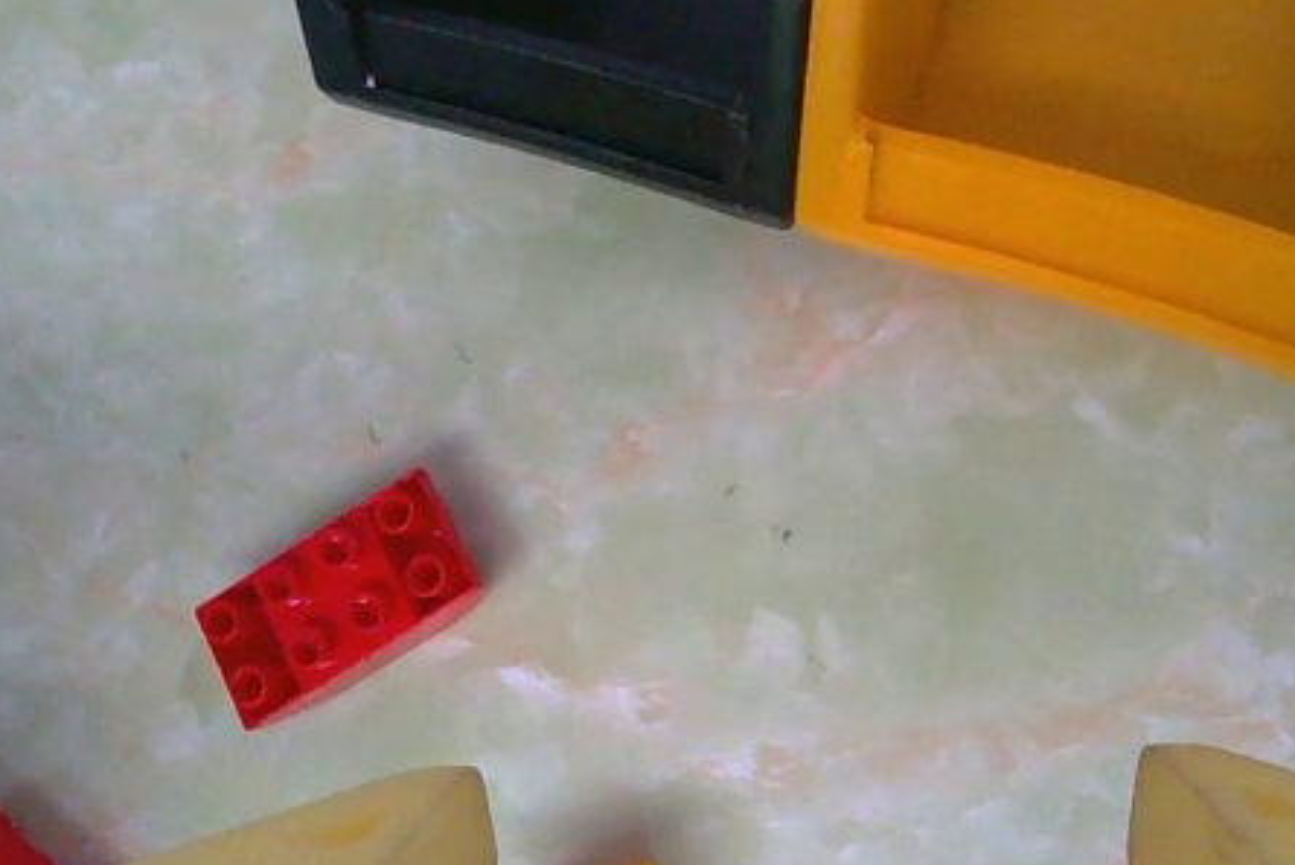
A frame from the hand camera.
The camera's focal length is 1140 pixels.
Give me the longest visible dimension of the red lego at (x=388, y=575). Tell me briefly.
Probably 6.4 cm.
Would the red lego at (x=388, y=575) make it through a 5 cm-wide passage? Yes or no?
yes
